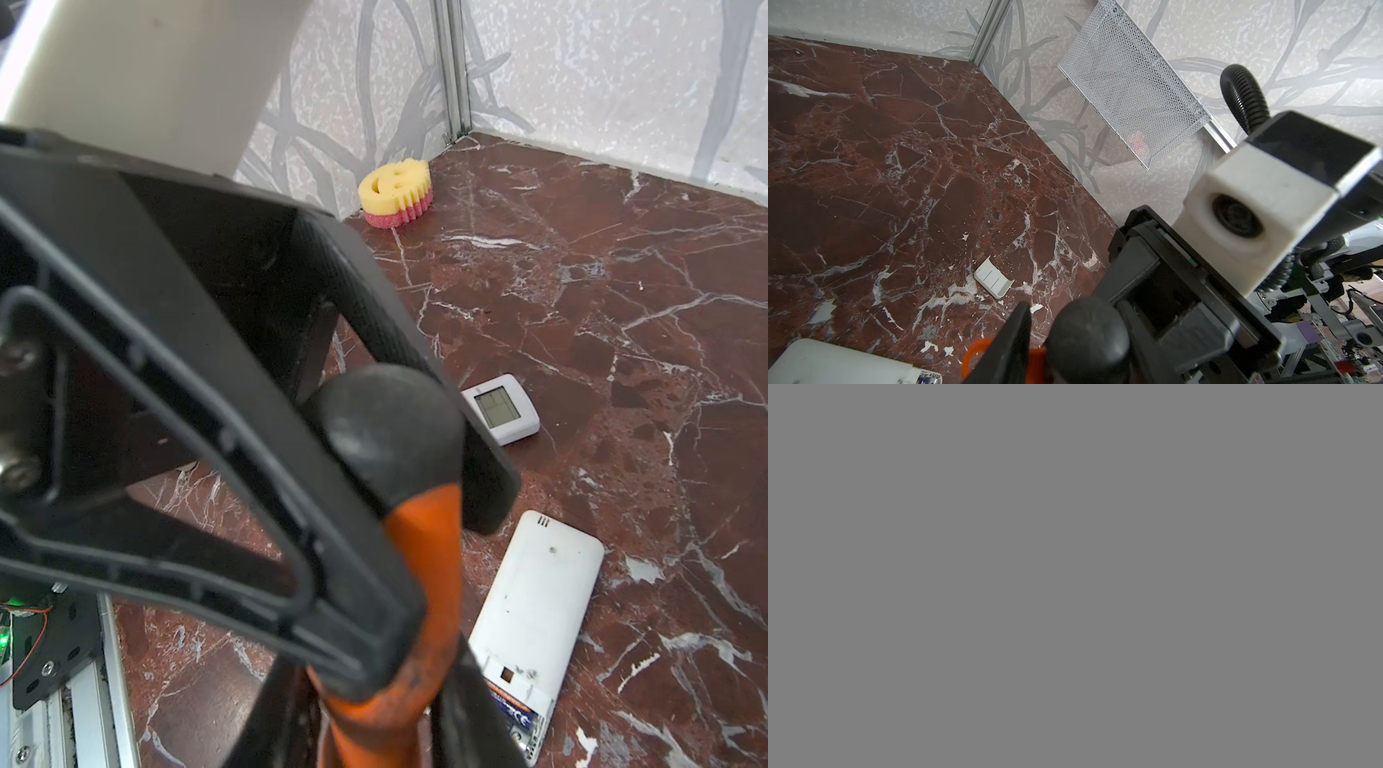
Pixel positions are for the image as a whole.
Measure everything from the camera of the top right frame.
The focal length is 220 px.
(1) camera to the battery cover at (993, 278) distance pls
(in centimeters)
Solution: 33.5 centimetres.
(2) Tell me the distance from the viewpoint to pixel (1188, 16). (in centimeters)
Solution: 51.1 centimetres.
(3) From the camera, how far is pixel (1129, 372) (centimeters)?
Solution: 7.1 centimetres.
(4) Compute the depth of pixel (1279, 81) in camera coordinates. (in centimeters)
Solution: 50.0 centimetres.
(5) Could you work out the distance between the battery cover at (993, 278) and pixel (1188, 16) (centimeters)?
Solution: 67.3 centimetres.
(6) Which is the closer of the two, pixel (844, 80) or pixel (962, 60)?
Solution: Pixel (844, 80).
(7) Need depth of pixel (1012, 202) from the camera. (in centimeters)
Solution: 45.1 centimetres.
(8) Give the depth of pixel (1192, 274) relative to the camera. (in centimeters)
Solution: 12.1 centimetres.
